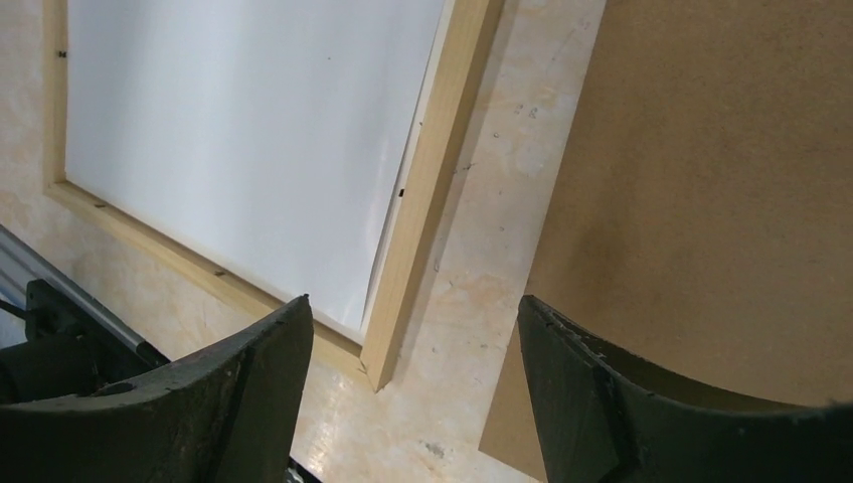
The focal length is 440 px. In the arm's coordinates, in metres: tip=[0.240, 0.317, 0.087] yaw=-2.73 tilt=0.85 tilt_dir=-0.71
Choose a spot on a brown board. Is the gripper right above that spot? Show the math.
Brown board: pixel (694, 261)
Going straight down, the gripper lands at: (483, 270)
Gap right in the picture ≈ 0.089 m
Gap up in the picture ≈ 0.011 m
Picture right, in the arm's axes = (cos(yaw), sin(yaw)) = (cos(-2.73), sin(-2.73)) = (-0.916, -0.400)
Picture up, in the arm's axes = (-sin(yaw), cos(yaw)) = (0.400, -0.916)
Move = gap right × picture right + gap up × picture up = 0.089 × (-0.916, -0.400) + 0.011 × (0.400, -0.916) = (-0.077, -0.046) m
Target = tip + move = (0.240, 0.317) + (-0.077, -0.046) = (0.163, 0.271) m
Distance to move = √((-0.077)² + (-0.046)²) = 0.090 m
Lined up (within 0.02 m)? 0.090 ≥ 0.02, so no
